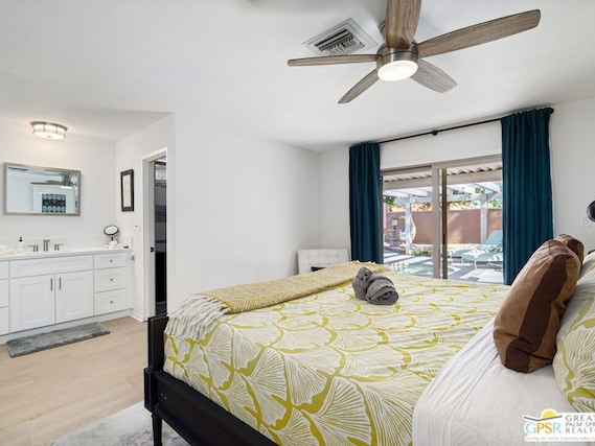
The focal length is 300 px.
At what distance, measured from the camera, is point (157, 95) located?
278cm

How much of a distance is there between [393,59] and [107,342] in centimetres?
368

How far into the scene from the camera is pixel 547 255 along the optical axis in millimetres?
1172

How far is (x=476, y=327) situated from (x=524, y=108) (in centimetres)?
295

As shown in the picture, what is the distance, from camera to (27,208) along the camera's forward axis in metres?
3.57

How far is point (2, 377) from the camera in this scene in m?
2.38

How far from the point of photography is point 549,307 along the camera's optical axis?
101cm

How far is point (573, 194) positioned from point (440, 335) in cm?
295

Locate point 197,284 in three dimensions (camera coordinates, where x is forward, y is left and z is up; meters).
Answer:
(3.40, 1.16, -0.71)

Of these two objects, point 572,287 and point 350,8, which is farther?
point 350,8

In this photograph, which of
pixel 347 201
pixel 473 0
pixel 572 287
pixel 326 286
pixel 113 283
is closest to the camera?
pixel 572 287

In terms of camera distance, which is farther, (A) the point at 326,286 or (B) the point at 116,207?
(B) the point at 116,207

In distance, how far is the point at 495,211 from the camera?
12.6 ft

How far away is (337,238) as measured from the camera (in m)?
5.05

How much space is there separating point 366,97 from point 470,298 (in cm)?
201

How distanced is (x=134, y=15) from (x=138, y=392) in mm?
2571

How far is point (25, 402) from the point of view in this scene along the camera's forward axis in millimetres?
2064

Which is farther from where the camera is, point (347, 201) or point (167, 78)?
point (347, 201)

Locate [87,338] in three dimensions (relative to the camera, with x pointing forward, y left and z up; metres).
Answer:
(3.19, 2.31, -1.27)

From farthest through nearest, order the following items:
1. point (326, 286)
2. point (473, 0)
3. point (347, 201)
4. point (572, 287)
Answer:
point (347, 201), point (326, 286), point (473, 0), point (572, 287)

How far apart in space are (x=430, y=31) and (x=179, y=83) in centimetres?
196

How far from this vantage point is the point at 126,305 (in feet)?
13.1

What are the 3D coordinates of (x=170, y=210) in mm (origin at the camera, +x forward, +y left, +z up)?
(3272, 1412, 140)
